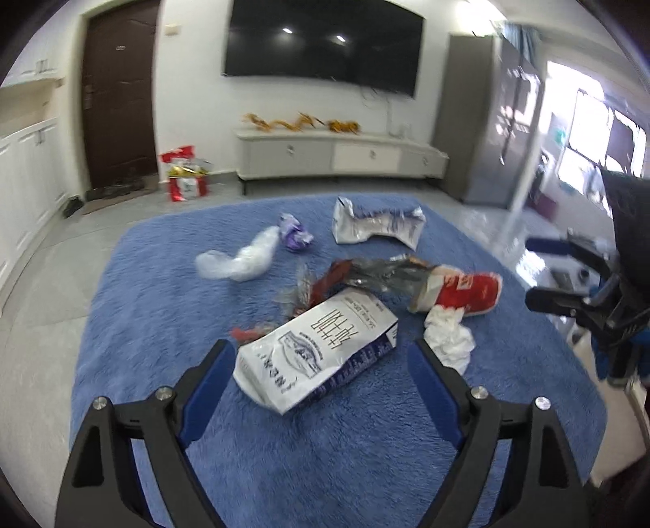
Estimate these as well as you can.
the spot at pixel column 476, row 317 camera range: 25.2cm
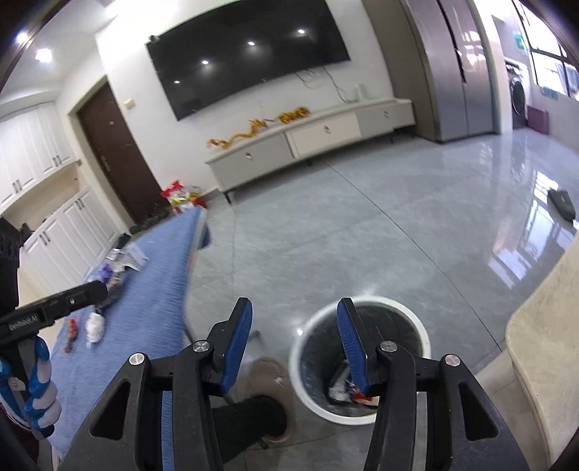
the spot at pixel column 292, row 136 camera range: 153.9cm
